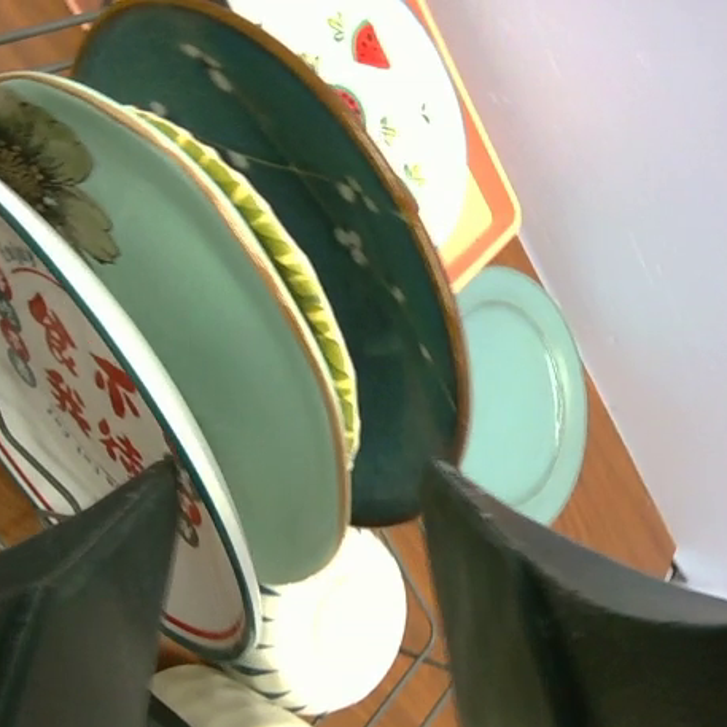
Query: With the camera held level facing south, which way from centre lies the dark teal plate at pixel (183, 59), west or east?
Result: east
Query: Say someone nudges the dark teal plate at pixel (183, 59) straight toward the middle of the picture. Would it slide right or left?
Result: right
Query: For a narrow frame that holds only half the photo, right or left, which half should go in so the pale green plate at pixel (137, 207) is excluded?
Result: right
Query: Turning the picture 90 degrees anticlockwise into portrait, which half would hold the pale green plate at pixel (137, 207), the top or bottom?
Result: bottom
